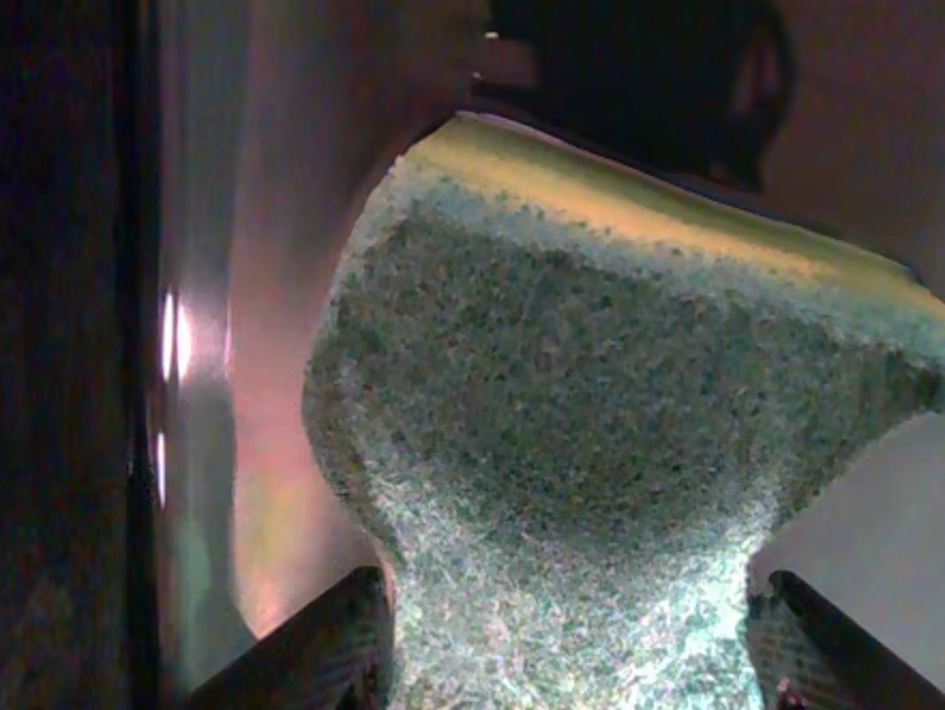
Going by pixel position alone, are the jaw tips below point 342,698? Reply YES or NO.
NO
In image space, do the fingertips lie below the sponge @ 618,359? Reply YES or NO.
YES
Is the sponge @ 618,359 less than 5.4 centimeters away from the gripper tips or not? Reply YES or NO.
YES
